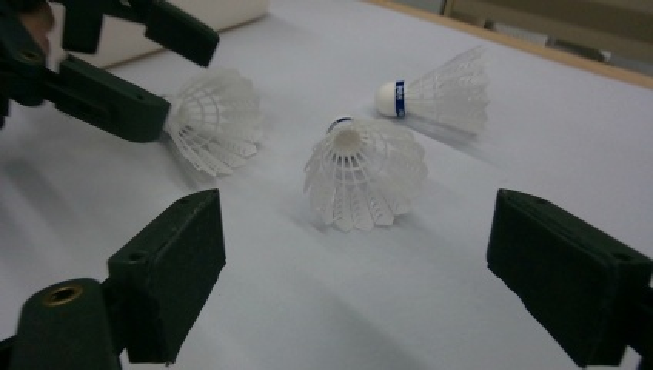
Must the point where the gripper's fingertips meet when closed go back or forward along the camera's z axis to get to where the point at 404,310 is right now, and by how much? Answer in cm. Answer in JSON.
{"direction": "forward", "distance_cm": 4.3}

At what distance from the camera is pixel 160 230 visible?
74 mm

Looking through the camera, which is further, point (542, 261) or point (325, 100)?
point (325, 100)

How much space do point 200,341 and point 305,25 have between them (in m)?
0.360

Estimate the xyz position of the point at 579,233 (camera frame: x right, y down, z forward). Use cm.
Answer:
(5.6, 1.1, 7.3)

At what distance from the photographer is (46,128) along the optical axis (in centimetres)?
23.8

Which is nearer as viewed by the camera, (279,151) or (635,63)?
(279,151)

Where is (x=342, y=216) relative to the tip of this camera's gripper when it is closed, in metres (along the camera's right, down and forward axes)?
(0.001, 0.012, 0.081)

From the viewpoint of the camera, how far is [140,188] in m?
0.202

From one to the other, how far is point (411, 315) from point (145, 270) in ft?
0.411

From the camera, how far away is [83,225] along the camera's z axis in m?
0.181

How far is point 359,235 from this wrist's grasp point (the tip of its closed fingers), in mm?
76

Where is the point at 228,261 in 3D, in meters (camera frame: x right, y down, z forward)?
(-0.049, 0.039, 0.170)

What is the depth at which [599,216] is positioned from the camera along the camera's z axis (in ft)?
0.660

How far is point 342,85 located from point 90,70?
0.203 m

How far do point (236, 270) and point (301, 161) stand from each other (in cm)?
8.8

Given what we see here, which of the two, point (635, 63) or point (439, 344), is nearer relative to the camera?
point (439, 344)

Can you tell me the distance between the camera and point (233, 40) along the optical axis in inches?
13.98

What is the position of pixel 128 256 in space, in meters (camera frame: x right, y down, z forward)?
(-0.038, 0.014, 0.065)

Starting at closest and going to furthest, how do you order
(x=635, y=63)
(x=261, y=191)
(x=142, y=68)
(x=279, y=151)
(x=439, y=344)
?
(x=439, y=344) < (x=261, y=191) < (x=279, y=151) < (x=142, y=68) < (x=635, y=63)

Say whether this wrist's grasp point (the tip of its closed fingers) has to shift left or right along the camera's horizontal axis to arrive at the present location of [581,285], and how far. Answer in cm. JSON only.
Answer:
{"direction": "right", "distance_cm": 4.5}

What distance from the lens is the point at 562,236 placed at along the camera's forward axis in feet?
0.244

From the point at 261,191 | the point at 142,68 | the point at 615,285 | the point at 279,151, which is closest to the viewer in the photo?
the point at 615,285

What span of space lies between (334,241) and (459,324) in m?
0.071

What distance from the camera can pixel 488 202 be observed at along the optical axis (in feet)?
0.676

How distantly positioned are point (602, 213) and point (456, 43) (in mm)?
246

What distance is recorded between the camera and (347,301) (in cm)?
15.7
